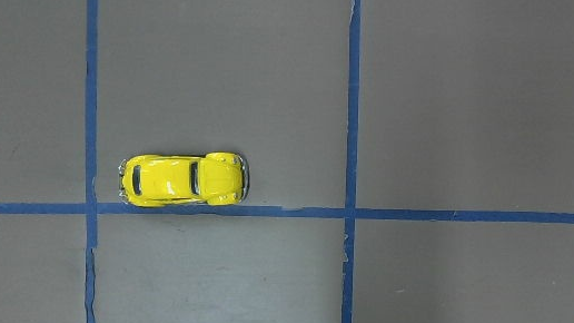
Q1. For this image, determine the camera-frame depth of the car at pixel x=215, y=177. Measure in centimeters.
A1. 45.5

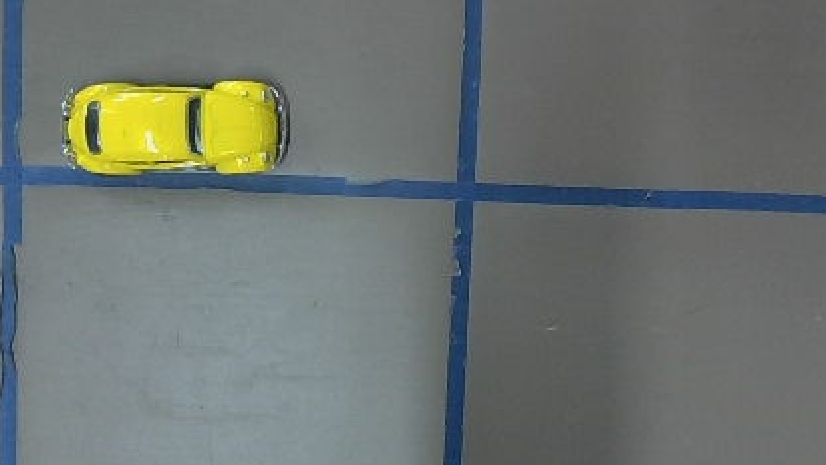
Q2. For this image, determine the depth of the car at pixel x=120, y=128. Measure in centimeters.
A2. 45.3

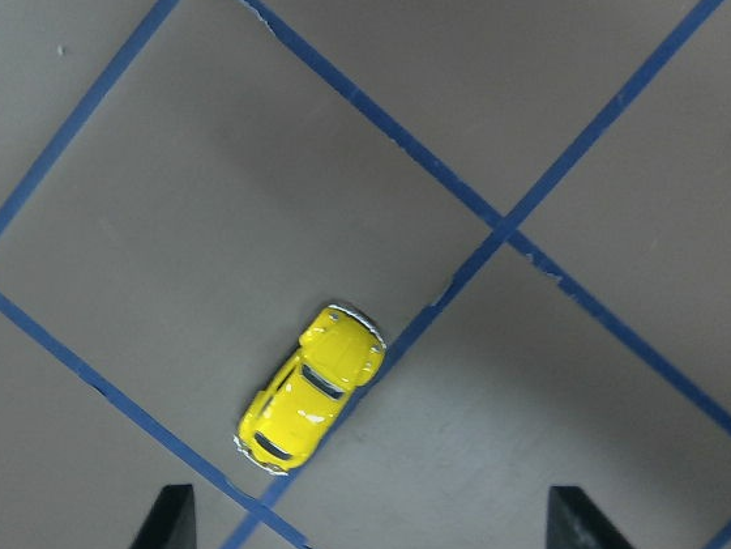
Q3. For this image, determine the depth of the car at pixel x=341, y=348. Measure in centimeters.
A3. 35.2

